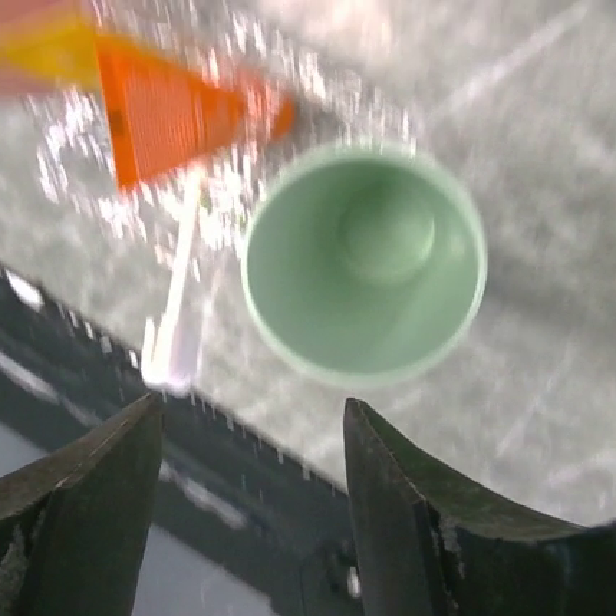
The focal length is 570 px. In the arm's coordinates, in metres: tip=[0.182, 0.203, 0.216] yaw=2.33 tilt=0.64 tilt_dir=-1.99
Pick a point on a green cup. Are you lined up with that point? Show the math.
Green cup: pixel (364, 266)
Spot straight below the gripper: (335, 310)
Error right in the image ≈ 0.002 m
Error up in the image ≈ 0.009 m
Image right, in the arm's axes = (cos(yaw), sin(yaw)) = (cos(2.33), sin(2.33)) = (-0.688, 0.725)
Image up, in the arm's axes = (-sin(yaw), cos(yaw)) = (-0.725, -0.688)
Move = error right × image right + error up × image up = 0.002 × (-0.688, 0.725) + 0.009 × (-0.725, -0.688) = (-0.008, -0.005) m
New position = tip + move = (0.182, 0.203) + (-0.008, -0.005) = (0.174, 0.198) m
Length of the move = √((-0.008)² + (-0.005)²) = 0.009 m
Lined up (within 0.02 m)? 0.009 < 0.02, so yes
